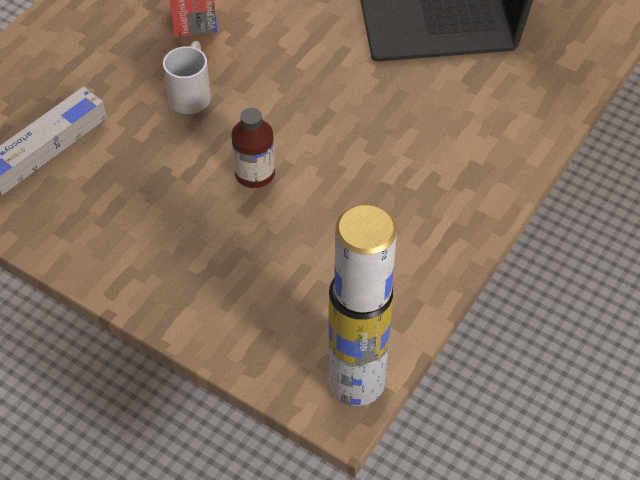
far object the mug at (x=187, y=79) vs the can at (x=364, y=257)	mug
farther from camera (the point at (x=355, y=293) vs the bottle at (x=253, y=150))	bottle at (x=253, y=150)
the point at (x=482, y=19) depth (cm)	193
